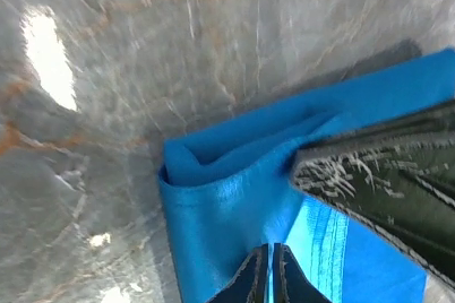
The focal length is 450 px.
L/R offset from the fingertips to the blue napkin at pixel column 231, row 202 (cm): left 1.2
axial distance tip to the blue napkin (cm): 0.6
